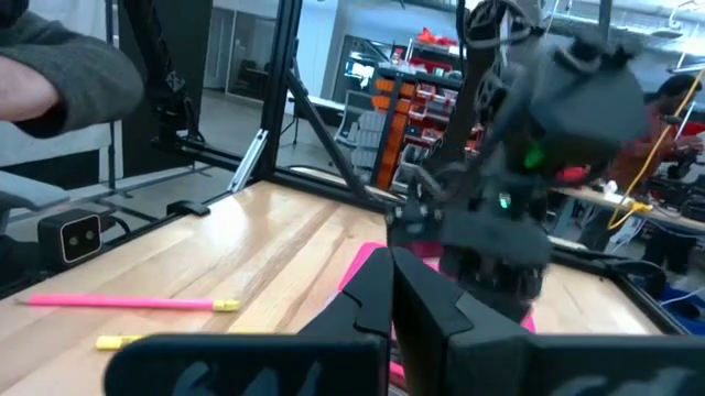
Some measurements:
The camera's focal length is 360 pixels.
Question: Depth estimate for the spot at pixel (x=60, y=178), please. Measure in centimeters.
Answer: 202.0 centimeters

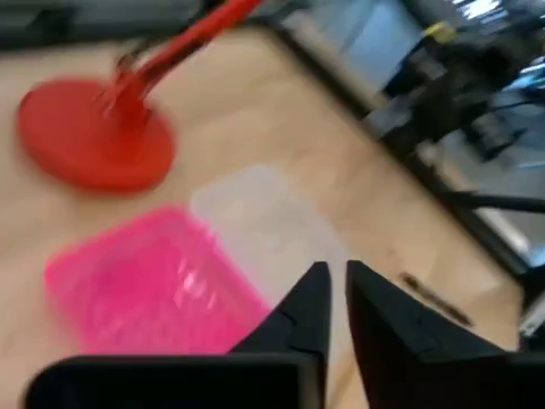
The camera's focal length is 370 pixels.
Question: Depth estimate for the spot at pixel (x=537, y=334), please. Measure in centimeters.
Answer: 65.8 centimeters

